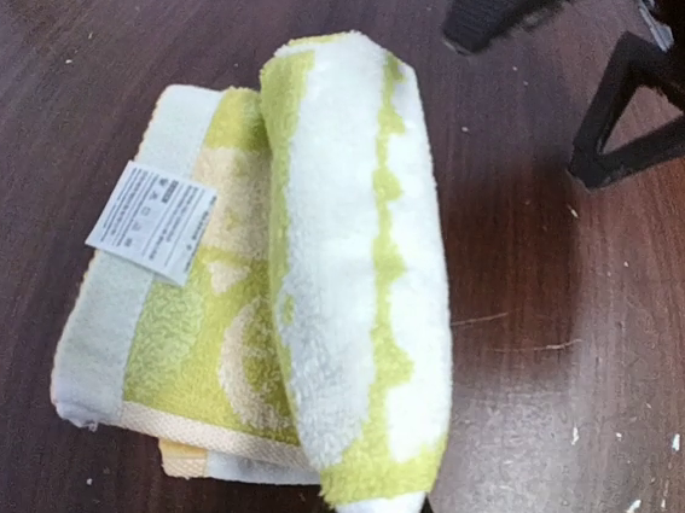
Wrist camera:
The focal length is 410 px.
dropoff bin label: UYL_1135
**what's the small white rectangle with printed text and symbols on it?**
It's a care label.

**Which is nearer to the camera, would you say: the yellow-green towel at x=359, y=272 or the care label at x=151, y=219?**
yellow-green towel

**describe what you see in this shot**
A partly folded yellow-green and white towel lies on a dark wood-grain surface, with black gripper parts at the upper right.

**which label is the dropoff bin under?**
UYL_1135

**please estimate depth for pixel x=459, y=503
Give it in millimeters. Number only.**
104

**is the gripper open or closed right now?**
The black jaws at the right look open, though only part of the gripper is in view.

